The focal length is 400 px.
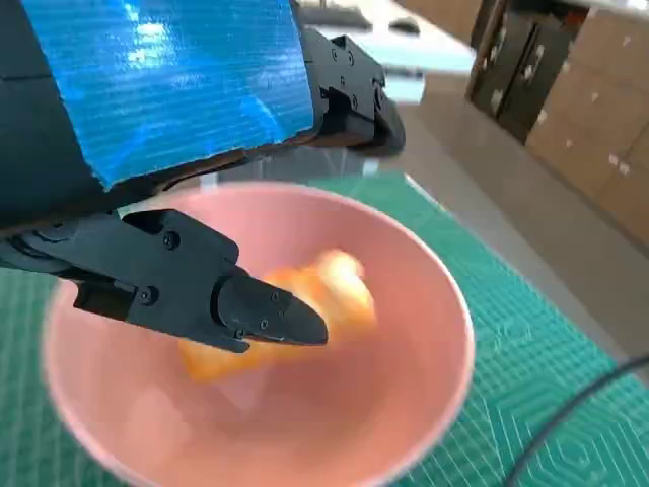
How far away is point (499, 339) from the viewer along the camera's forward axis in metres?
0.312

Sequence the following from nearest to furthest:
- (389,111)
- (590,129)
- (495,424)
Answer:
(389,111), (495,424), (590,129)

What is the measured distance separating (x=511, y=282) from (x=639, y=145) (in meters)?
1.787

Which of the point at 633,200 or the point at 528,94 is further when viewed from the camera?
the point at 528,94

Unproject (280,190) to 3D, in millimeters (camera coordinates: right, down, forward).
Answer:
(-28, -36, 258)

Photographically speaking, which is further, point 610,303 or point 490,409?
point 610,303

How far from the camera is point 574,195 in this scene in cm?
195.3

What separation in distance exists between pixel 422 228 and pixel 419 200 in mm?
60

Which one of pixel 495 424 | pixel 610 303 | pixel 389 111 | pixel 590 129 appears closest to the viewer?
pixel 389 111

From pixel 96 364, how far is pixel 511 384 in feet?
0.857

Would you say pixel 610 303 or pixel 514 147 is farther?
pixel 514 147

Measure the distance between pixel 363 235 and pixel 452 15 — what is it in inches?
123.92

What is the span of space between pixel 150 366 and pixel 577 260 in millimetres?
1710

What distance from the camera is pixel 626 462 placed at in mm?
246

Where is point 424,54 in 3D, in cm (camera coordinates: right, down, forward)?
(24.1, -45.7, 94.2)

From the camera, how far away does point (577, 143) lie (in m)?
1.937

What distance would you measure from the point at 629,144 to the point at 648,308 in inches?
29.79

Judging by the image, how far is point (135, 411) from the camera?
0.176 meters

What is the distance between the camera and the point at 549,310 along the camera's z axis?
348 millimetres

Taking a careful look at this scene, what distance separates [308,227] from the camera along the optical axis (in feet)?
0.866

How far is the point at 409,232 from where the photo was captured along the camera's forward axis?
23.5 centimetres

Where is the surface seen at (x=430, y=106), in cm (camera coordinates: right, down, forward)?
(73.2, -95.6, 270.8)

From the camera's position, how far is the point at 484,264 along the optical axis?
388 millimetres
